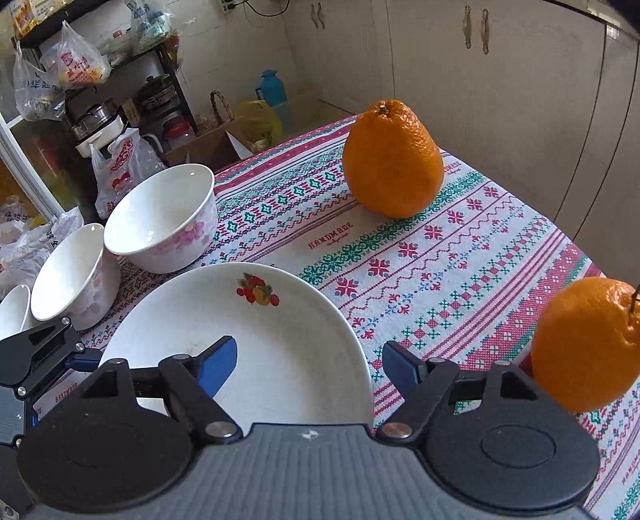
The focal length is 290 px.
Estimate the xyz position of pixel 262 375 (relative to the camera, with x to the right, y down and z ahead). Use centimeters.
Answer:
(-3.0, 6.4, 17.9)

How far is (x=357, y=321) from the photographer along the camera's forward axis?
191mm

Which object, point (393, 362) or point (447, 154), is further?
point (447, 154)

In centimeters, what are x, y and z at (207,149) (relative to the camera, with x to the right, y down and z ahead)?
(-36.1, -44.6, 94.8)

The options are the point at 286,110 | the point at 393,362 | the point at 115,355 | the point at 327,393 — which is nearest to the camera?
the point at 393,362

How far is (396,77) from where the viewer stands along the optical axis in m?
0.91

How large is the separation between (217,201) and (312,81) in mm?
1526

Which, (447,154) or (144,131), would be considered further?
(144,131)

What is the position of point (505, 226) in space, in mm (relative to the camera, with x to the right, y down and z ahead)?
(167, -41, 212)

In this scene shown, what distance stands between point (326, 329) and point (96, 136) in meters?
1.33

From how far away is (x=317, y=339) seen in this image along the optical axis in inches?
6.53

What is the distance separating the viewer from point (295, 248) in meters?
0.24

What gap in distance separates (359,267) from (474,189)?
0.469 feet

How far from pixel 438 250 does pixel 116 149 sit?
1.17 meters

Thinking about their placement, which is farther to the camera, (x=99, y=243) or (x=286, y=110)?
(x=286, y=110)

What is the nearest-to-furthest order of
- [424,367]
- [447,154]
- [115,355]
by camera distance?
[424,367], [115,355], [447,154]

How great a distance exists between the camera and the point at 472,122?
75.3 centimetres

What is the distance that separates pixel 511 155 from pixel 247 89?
139.4 cm

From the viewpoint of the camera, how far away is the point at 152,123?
1.13 meters

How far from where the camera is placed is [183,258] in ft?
0.74

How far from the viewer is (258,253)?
24.1 cm

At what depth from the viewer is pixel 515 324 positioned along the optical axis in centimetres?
16.5

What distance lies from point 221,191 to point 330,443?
29.8cm
